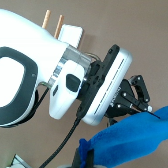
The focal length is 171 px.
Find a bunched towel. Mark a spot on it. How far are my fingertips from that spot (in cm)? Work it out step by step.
Where the fingertips would meet: pixel (86, 158), depth ≈ 16.4 cm
Bunched towel: pixel (140, 136), depth ≈ 19.0 cm
Ahead = object depth - fingertip depth = 19.0 - 16.4 = 2.6 cm
Right of the fingertips ≈ 5.9 cm
Down from the fingertips ≈ -1.5 cm
Distance = √(ahead² + right² + down²) = √(2.6² + 5.9² + (-1.5)²) = 6.6 cm
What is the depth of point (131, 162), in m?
0.56
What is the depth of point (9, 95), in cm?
23.1
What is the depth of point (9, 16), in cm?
24.1
